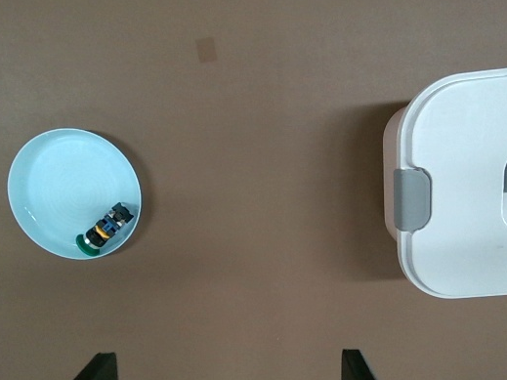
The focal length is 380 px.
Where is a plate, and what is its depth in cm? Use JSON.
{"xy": [69, 175], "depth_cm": 53.5}
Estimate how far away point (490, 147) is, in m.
0.38
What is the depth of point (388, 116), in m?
0.52
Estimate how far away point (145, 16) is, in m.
0.49
